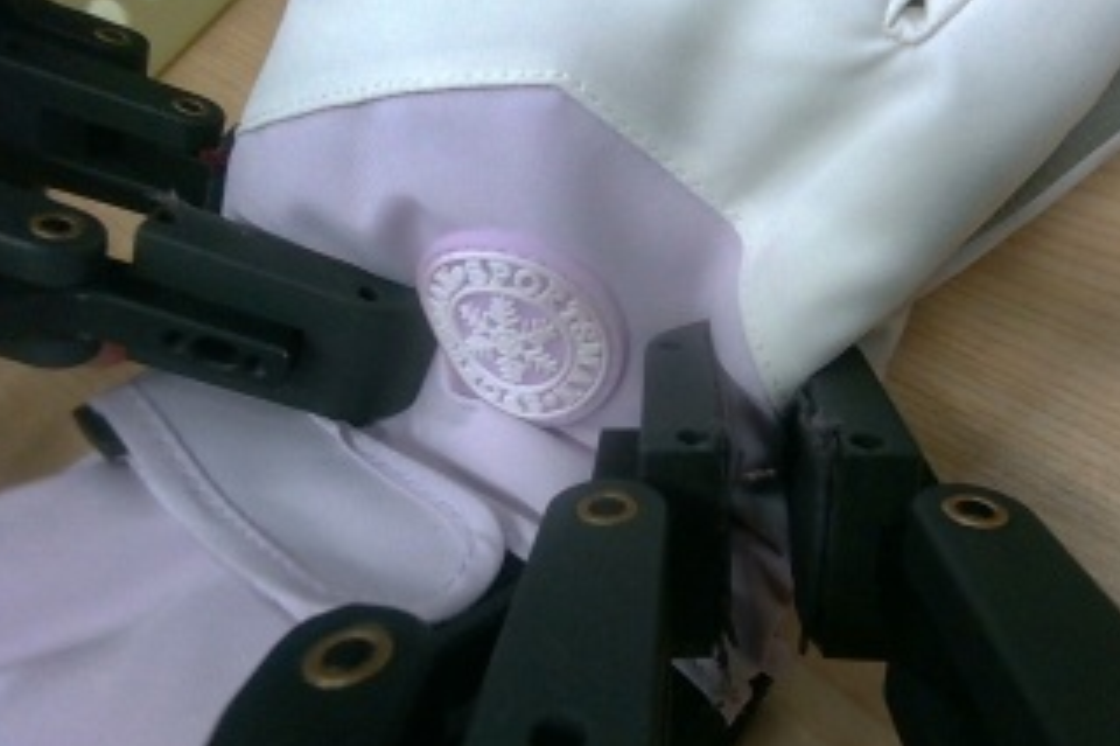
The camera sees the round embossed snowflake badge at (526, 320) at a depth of 4 inches.
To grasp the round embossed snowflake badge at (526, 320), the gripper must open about 1 inch.
